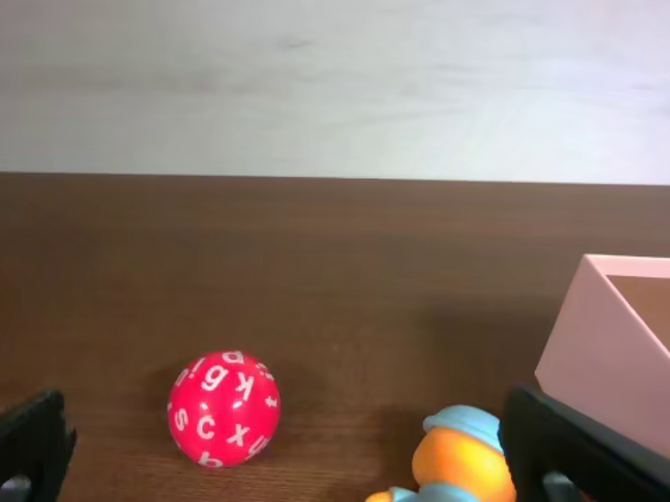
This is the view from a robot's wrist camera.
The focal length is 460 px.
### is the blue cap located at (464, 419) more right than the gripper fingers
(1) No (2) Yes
2

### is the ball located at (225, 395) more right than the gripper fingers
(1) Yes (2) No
2

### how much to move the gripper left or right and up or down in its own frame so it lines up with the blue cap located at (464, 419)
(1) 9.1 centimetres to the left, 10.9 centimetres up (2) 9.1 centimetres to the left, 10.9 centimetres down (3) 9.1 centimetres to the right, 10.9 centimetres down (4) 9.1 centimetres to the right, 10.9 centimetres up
3

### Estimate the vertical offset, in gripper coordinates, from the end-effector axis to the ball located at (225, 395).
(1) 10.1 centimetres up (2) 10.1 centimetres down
2

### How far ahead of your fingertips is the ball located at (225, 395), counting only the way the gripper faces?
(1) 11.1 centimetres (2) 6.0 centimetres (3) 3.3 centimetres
1

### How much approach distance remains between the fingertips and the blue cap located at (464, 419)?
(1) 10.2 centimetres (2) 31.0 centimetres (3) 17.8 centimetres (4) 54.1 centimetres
1

